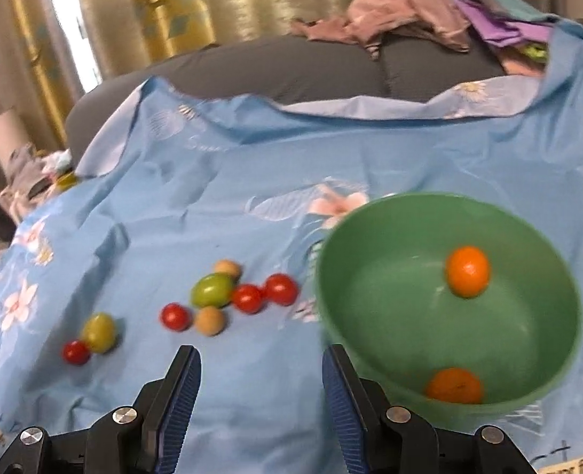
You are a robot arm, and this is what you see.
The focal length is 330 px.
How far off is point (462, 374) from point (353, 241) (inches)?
5.5 inches.
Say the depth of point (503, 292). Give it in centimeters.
25.6 centimeters.
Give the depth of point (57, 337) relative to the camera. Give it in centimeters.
27.2 centimeters.
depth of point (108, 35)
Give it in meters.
0.844 meters.
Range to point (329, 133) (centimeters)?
62.1 centimeters.
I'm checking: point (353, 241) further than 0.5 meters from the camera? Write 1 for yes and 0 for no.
0
